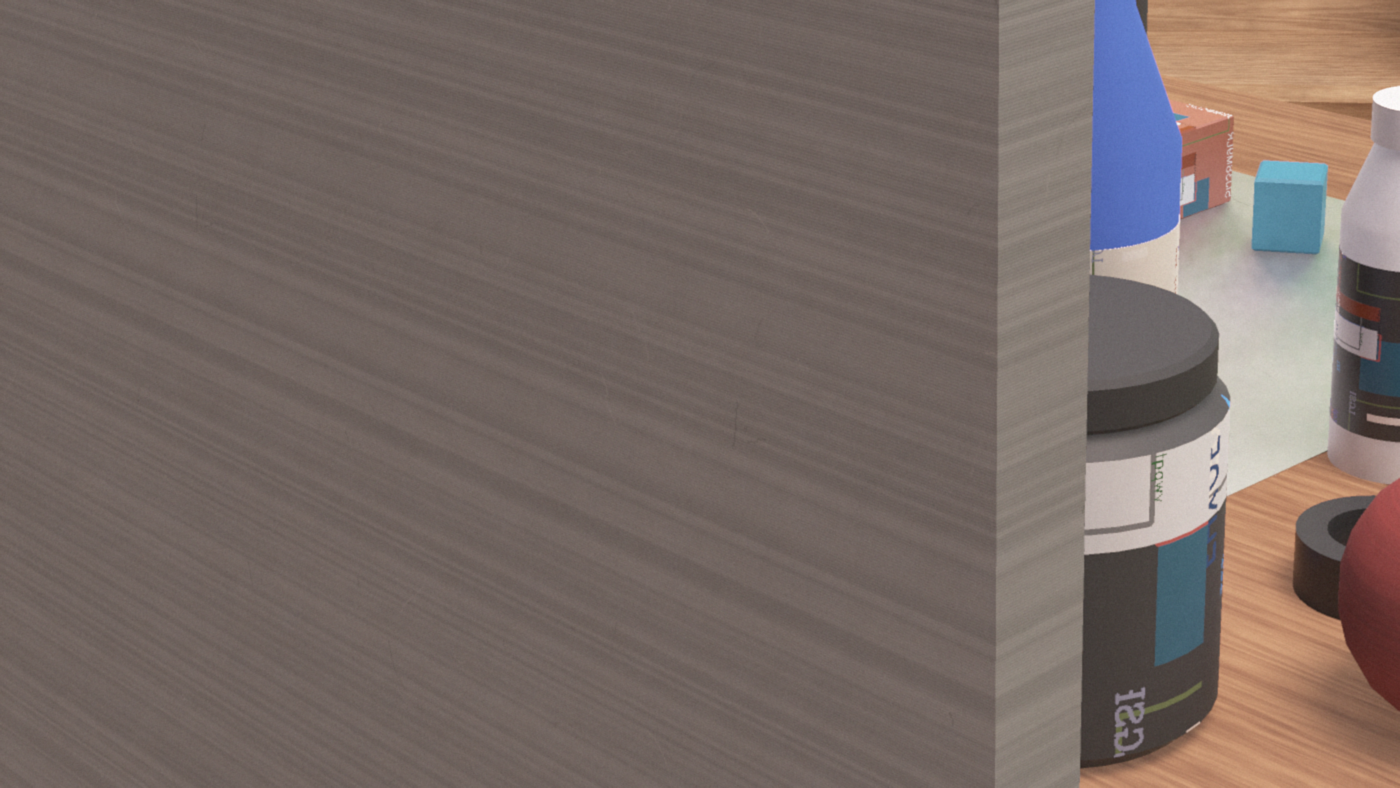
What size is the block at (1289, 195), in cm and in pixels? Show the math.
Physical size ≈ 3.6 cm
Endpoints: (1286, 252), (1291, 162)
Size in the image = √((1291 − 1286)² + (252 − 162)²) = 90 px
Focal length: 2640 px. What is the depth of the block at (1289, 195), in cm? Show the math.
Depth = focal length × physical size ÷ size in the image = 2640 × 3.6 ÷ 90 = 105.6 cm
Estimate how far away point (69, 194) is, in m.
0.57
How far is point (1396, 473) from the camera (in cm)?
85.4
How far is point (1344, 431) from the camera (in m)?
0.86
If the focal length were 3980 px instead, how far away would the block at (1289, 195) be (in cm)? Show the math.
Depth = focal length × physical size ÷ size in the image = 3980 × 3.6 ÷ 90 = 159.2 cm
